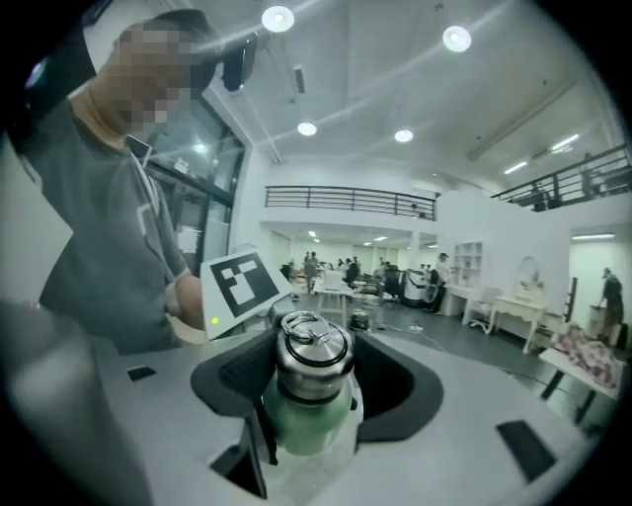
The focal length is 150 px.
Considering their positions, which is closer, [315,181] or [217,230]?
[217,230]

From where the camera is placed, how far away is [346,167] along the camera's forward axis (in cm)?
507.2

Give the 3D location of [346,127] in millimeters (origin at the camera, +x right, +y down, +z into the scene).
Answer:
(1011, -4316, 3967)

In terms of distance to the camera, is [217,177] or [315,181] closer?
[217,177]

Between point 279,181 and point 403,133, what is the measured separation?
14.740ft

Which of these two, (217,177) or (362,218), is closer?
(217,177)

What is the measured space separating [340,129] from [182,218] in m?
5.303

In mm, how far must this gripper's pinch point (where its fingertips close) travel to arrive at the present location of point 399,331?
3142

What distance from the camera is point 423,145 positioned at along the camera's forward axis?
13.741ft

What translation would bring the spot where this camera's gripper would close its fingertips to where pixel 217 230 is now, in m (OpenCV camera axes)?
(-2.718, -0.828, 3.597)

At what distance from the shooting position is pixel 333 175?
200.78 inches

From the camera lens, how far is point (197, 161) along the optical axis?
2740 mm

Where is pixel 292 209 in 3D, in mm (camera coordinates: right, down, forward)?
(-807, -1756, 5121)

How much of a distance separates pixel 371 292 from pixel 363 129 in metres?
5.261

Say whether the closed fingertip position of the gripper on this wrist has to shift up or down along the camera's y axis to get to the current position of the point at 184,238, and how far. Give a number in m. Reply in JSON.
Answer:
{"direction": "up", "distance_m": 0.515}

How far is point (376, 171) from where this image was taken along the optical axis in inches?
196.98

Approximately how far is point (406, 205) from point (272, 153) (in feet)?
17.240

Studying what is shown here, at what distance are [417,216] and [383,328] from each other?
4416mm

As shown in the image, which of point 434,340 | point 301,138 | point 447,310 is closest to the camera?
point 434,340

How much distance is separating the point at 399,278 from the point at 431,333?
2096 mm

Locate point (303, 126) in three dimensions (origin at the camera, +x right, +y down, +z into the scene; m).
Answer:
(-0.353, -3.944, 3.585)

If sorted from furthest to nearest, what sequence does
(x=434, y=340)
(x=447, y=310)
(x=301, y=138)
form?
(x=301, y=138) → (x=447, y=310) → (x=434, y=340)

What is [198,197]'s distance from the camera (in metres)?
3.004

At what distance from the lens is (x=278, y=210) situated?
5158mm

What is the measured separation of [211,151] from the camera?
3.036m

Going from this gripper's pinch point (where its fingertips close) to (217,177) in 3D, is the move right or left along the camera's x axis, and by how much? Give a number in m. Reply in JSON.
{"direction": "left", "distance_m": 2.744}

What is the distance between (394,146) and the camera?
4442 mm
